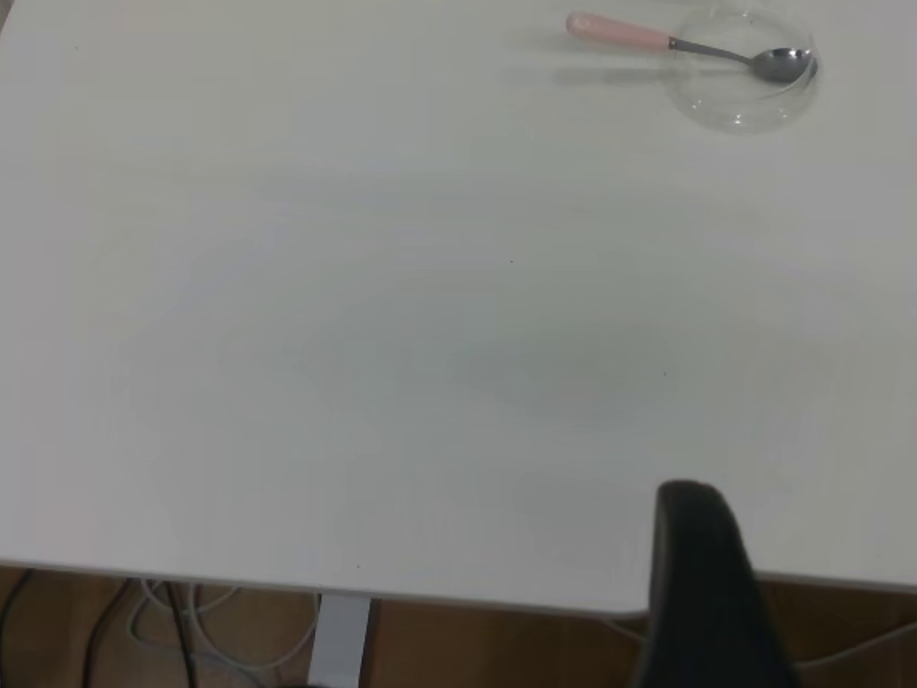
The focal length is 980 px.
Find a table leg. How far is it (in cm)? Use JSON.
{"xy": [346, 644], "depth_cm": 114.9}
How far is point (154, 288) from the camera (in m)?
0.510
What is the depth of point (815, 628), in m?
1.142
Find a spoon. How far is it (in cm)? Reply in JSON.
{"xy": [618, 32], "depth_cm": 58.1}
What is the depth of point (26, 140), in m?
0.552
